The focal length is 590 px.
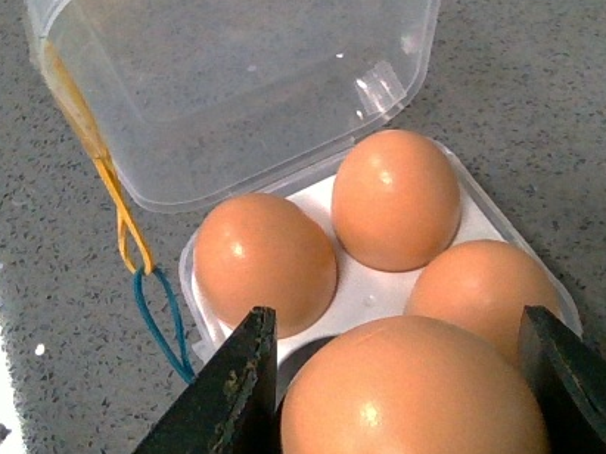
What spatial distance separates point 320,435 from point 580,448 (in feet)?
0.11

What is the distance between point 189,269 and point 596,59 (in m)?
0.21

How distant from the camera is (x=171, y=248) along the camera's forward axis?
0.23 m

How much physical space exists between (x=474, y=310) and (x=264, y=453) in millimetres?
78

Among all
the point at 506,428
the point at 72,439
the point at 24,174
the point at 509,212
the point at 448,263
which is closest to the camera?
the point at 506,428

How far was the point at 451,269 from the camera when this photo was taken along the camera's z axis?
15.5cm

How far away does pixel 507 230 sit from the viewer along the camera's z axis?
177mm

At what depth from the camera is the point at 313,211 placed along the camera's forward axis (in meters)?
0.20

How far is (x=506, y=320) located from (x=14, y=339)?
17.6 centimetres

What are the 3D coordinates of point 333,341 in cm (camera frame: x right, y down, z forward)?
(0.5, 1.7, 8.8)

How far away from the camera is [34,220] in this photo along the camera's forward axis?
0.825ft

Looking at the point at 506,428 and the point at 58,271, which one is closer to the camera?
the point at 506,428

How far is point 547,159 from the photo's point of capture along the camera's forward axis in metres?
0.23

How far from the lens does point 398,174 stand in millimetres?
170

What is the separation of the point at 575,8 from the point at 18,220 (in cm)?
27.8

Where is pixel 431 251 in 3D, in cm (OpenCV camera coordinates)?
(3.9, 0.7, 17.7)

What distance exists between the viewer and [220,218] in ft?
0.55

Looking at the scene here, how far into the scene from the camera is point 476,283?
14.9 centimetres

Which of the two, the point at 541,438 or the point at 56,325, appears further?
the point at 56,325

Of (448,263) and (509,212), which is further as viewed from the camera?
(509,212)

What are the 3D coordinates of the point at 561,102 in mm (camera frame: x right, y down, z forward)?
(113, -55, 249)

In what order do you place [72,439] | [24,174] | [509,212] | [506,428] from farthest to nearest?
[24,174] → [509,212] → [72,439] → [506,428]

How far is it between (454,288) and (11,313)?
0.17 metres
